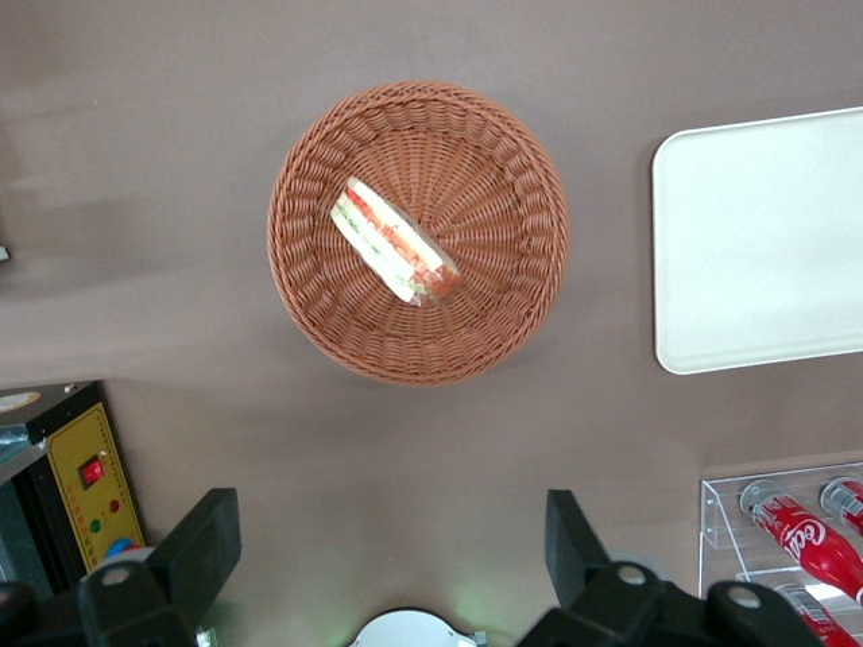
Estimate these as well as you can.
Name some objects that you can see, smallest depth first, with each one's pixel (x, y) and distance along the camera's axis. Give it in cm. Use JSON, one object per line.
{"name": "wrapped sandwich", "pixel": [405, 258], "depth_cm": 45.4}
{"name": "black yellow machine", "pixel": [68, 500], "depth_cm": 52.0}
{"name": "red soda bottle", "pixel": [821, 551], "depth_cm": 52.7}
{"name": "brown wicker basket", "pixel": [472, 175], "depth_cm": 53.3}
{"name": "white rectangular tray", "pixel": [758, 225], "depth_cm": 56.3}
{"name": "clear plastic bin", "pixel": [732, 547], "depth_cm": 67.1}

